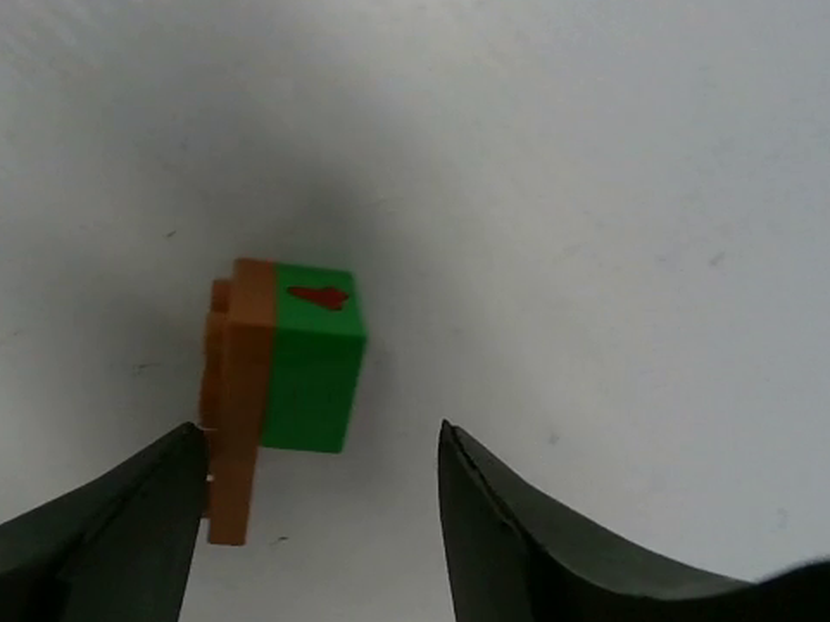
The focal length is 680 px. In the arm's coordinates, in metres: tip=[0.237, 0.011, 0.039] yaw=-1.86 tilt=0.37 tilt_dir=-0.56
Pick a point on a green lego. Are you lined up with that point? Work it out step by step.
Green lego: at (320, 344)
Going straight down, the gripper lands at: (320, 437)
Error right in the image ≈ 0.000 m
Error up in the image ≈ 0.023 m
Image right, in the arm's axes = (cos(yaw), sin(yaw)) = (cos(-1.86), sin(-1.86)) = (-0.285, -0.958)
Image up, in the arm's axes = (-sin(yaw), cos(yaw)) = (0.958, -0.285)
Move = error right × image right + error up × image up = 0.000 × (-0.285, -0.958) + 0.023 × (0.958, -0.285) = (0.022, -0.007) m
Goal = tip + move = (0.237, 0.011) + (0.022, -0.007) = (0.259, 0.004) m
Distance to move = √(0.022² + (-0.007)²) = 0.023 m
Lined up (within 0.02 m)? 0.023 ≥ 0.02, so no
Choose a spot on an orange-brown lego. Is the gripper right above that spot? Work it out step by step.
Orange-brown lego: at (238, 337)
Going straight down, the gripper lands at: (320, 437)
Error right in the image ≈ -0.016 m
Error up in the image ≈ 0.026 m
Image right, in the arm's axes = (cos(yaw), sin(yaw)) = (cos(-1.86), sin(-1.86)) = (-0.285, -0.958)
Image up, in the arm's axes = (-sin(yaw), cos(yaw)) = (0.958, -0.285)
Move = error right × image right + error up × image up = -0.016 × (-0.285, -0.958) + 0.026 × (0.958, -0.285) = (0.029, 0.008) m
Goal = tip + move = (0.237, 0.011) + (0.029, 0.008) = (0.266, 0.019) m
Distance to move = √(0.029² + 0.008²) = 0.030 m
Lined up (within 0.02 m)? 0.030 ≥ 0.02, so no
